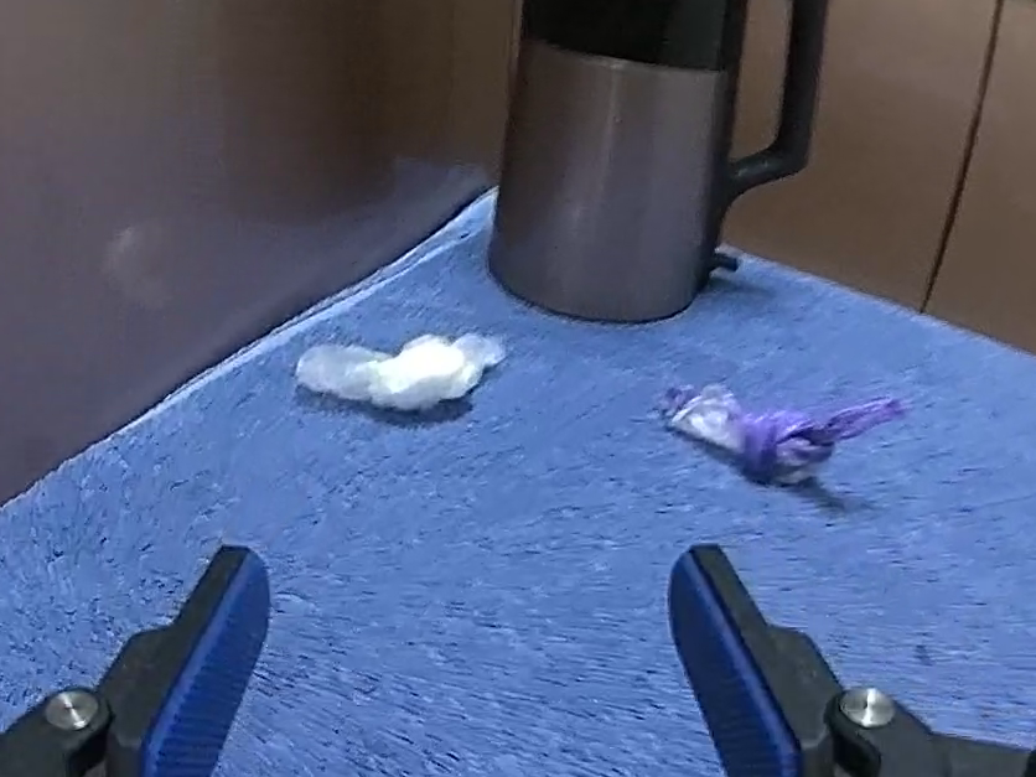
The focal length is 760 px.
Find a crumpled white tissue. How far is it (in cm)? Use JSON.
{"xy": [402, 372], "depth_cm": 37.0}
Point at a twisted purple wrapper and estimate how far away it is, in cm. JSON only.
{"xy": [773, 428], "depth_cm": 34.2}
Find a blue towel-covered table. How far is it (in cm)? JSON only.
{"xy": [482, 762], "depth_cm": 22.6}
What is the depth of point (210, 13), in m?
0.327
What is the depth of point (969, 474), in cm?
35.0
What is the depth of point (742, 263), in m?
0.556
